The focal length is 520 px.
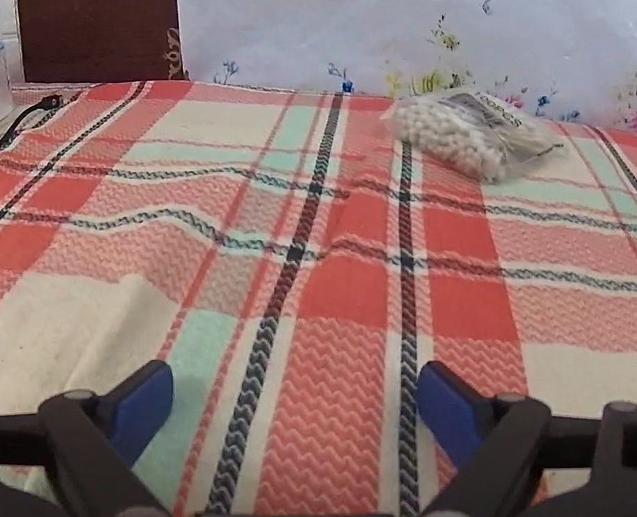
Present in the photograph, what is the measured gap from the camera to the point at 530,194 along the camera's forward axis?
25.6 centimetres

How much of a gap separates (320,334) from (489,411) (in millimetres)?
78

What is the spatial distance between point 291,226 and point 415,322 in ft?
0.24

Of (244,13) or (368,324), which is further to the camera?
(244,13)

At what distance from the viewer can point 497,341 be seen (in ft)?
0.57

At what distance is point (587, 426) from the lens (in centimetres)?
8.8

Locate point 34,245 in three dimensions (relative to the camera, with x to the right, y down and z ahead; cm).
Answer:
(-12.0, -0.5, 19.8)

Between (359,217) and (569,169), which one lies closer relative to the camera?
(359,217)

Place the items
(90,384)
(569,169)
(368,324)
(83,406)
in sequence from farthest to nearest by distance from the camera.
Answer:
(569,169), (368,324), (90,384), (83,406)

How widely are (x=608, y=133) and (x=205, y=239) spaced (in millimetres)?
318

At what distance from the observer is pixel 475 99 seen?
0.28 metres

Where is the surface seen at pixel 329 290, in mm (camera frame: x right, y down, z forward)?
(4, 12, 190)

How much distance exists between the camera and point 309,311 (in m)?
0.18

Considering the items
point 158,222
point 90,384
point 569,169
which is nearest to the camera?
point 90,384

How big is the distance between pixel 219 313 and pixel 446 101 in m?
0.18

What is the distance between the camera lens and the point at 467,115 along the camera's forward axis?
0.864ft

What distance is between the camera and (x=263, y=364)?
162mm

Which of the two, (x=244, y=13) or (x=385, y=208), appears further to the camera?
(x=244, y=13)

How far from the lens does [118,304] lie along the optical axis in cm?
16.8

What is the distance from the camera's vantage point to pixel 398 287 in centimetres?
19.4

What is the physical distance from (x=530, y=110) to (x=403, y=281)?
0.880ft

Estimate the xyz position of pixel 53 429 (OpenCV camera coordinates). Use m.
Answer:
(-0.046, 0.031, 0.080)

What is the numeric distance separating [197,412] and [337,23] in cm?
31.8
